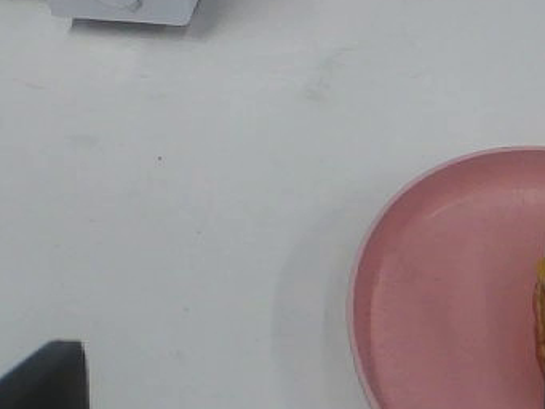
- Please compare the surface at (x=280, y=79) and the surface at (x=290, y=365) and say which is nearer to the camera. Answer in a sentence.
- The surface at (x=290, y=365) is nearer the lens.
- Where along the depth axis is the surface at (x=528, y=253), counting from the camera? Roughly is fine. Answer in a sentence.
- I'd estimate 16 inches.
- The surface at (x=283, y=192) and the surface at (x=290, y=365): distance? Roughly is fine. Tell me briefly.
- Straight line: 4 inches.
